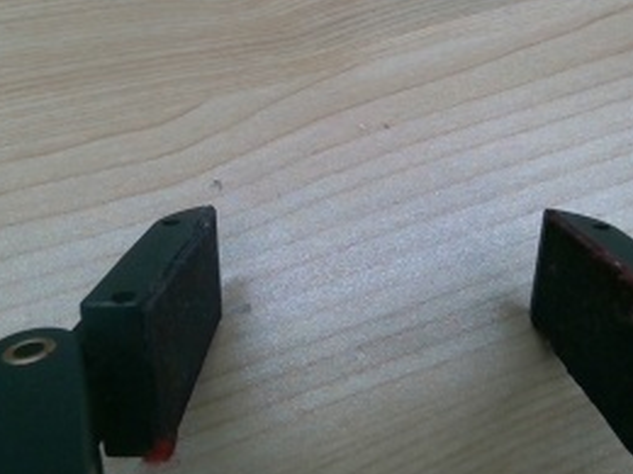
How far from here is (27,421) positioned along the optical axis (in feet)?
0.190

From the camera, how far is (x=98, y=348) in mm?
76

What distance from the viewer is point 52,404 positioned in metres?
0.060

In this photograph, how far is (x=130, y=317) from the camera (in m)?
0.075
